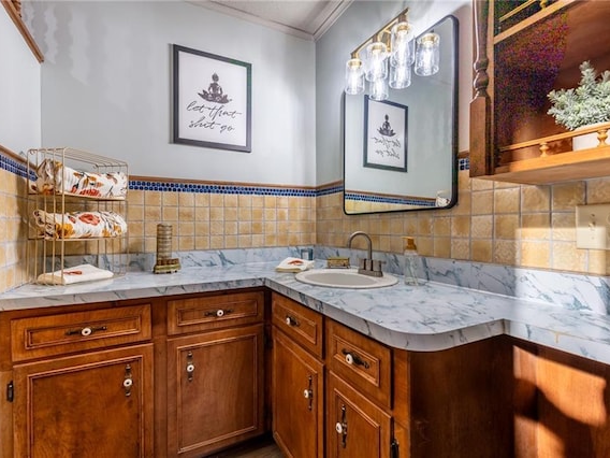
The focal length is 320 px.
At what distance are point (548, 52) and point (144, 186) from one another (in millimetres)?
1823

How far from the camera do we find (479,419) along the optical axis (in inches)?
33.4

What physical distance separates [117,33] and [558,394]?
7.94 ft

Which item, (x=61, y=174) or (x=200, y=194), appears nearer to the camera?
(x=61, y=174)

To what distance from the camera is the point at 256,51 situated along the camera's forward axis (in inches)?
82.7

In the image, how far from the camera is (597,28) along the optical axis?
0.81 metres

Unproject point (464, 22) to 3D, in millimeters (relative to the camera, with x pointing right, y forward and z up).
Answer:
(623, 1247, 806)

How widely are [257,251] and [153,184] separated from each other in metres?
0.71

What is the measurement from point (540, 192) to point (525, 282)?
0.29 meters

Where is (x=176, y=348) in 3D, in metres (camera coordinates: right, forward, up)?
(-0.54, 1.38, -0.50)

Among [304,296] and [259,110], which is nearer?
[304,296]

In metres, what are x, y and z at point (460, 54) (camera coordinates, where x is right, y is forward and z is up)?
(0.61, 1.25, 0.68)

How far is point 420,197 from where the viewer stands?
1427mm

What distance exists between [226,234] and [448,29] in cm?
152

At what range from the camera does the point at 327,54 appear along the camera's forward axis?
7.04 feet

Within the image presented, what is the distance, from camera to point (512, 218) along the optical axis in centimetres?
106

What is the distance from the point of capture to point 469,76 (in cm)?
123

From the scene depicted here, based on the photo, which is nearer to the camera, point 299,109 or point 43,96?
point 43,96

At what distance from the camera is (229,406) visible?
4.83ft

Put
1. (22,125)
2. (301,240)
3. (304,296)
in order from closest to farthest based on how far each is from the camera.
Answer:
(304,296) → (22,125) → (301,240)

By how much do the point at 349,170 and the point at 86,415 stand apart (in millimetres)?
1649

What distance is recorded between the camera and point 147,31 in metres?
1.82

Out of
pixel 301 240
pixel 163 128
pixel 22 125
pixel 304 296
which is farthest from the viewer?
pixel 301 240
